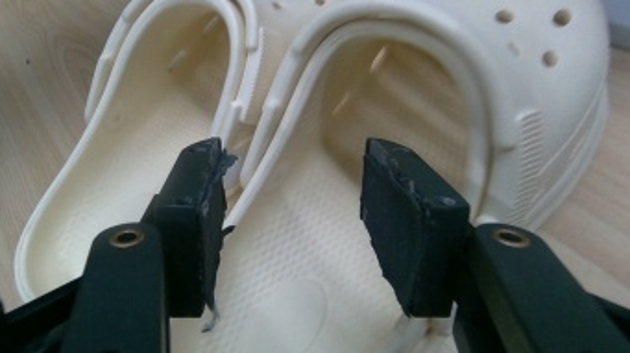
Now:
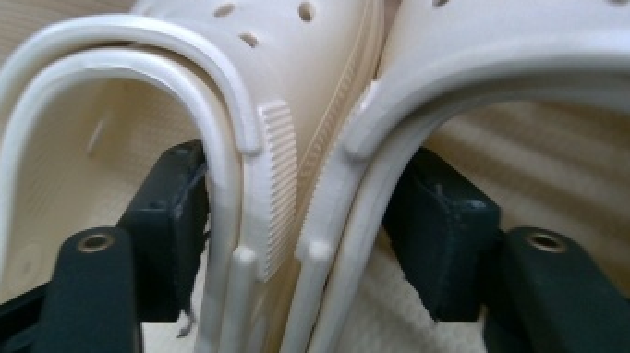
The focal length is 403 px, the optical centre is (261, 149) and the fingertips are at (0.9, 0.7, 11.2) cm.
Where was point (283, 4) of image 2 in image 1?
out of view
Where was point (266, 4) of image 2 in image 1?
out of view
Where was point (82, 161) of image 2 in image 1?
[162, 71]
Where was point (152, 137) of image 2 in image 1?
[211, 75]
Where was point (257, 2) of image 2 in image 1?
out of view
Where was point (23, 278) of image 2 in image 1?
[114, 123]
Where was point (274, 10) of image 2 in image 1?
out of view
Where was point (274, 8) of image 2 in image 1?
out of view
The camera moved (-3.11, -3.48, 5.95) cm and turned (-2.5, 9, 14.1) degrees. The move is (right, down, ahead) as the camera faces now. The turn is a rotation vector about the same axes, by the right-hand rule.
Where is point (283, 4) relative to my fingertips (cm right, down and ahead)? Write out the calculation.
Same point in image 1: out of view, so can't triangulate
Estimated depth: about 10.4 cm
Right of the camera = (x - centre x) * depth / focal length = (283 - 261) * 10.4 / 403 = 0.6 cm
Down from the camera = (y - centre y) * depth / focal length = (4 - 149) * 10.4 / 403 = -3.7 cm
From the fingertips = (right, down, depth) - fingertips = (0.6, -3.7, 10.4) - (0.9, 0.7, 11.2) = (-0.3, -4.4, -0.8) cm
Would the fingertips close on that exact spot? no
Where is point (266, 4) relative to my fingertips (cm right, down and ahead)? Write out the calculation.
Same point in image 1: out of view, so can't triangulate
Estimated depth: about 10.5 cm
Right of the camera = (x - centre x) * depth / focal length = (266 - 261) * 10.5 / 403 = 0.1 cm
Down from the camera = (y - centre y) * depth / focal length = (4 - 149) * 10.5 / 403 = -3.8 cm
From the fingertips = (right, down, depth) - fingertips = (0.1, -3.8, 10.5) - (0.9, 0.7, 11.2) = (-0.8, -4.5, -0.7) cm
Would the fingertips close on that exact spot? no
